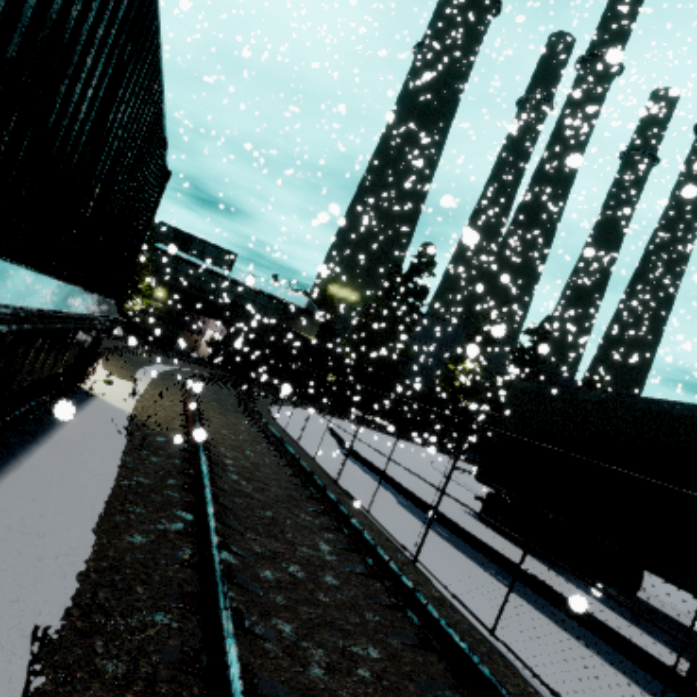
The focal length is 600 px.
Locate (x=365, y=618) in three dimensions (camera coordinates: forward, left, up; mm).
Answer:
(5149, -121, -2321)

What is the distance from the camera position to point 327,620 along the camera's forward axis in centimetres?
473

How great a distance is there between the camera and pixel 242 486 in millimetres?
8108

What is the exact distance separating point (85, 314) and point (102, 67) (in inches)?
104

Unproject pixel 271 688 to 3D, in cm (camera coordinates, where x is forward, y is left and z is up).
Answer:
(329, 44, -192)

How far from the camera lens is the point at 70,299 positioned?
5171 mm

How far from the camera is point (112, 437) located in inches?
310

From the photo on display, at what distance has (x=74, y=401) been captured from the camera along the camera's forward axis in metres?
8.67

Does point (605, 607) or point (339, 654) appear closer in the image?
point (339, 654)

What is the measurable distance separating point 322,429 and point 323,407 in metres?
14.0

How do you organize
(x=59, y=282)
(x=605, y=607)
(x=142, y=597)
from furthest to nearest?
(x=605, y=607), (x=59, y=282), (x=142, y=597)

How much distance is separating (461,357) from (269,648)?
62458 mm

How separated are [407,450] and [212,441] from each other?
936 inches

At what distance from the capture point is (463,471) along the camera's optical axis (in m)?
39.9

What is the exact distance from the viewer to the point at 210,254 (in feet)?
190

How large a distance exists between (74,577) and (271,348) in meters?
37.0

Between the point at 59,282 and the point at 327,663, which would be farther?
the point at 59,282

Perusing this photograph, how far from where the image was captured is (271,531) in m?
6.52

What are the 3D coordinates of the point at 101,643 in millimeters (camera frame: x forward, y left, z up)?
(3056, 1346, -1610)

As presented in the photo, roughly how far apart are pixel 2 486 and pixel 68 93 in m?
2.89

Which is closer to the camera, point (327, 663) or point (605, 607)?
point (327, 663)

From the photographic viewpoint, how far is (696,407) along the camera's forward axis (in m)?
11.1

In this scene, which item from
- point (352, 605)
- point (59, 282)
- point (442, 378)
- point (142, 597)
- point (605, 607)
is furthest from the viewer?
point (442, 378)
